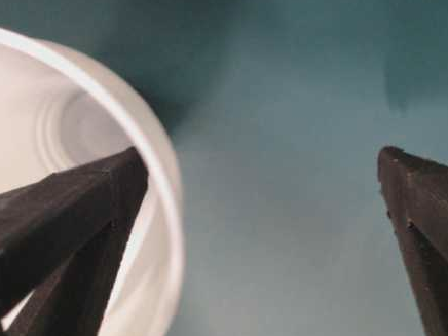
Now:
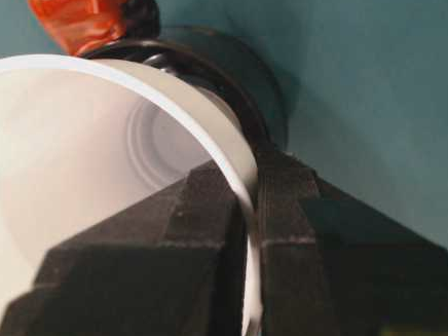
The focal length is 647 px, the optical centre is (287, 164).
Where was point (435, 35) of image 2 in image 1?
out of view
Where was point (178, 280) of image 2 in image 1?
on the gripper
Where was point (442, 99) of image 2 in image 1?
out of view
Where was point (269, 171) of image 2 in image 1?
on the gripper
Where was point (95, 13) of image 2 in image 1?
out of view
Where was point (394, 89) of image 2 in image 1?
out of view
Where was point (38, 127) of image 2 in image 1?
out of view
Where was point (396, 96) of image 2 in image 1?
out of view
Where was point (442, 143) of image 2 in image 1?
out of view
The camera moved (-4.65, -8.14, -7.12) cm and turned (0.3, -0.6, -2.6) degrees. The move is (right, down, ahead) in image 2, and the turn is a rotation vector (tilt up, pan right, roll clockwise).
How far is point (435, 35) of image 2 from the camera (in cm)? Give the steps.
Match in image 1: out of view, so can't triangulate
Estimated depth ≈ 23.0 cm
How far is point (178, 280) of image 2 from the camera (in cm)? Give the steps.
Match in image 1: it moves with the camera, so can't triangulate
Estimated depth ≈ 6.3 cm
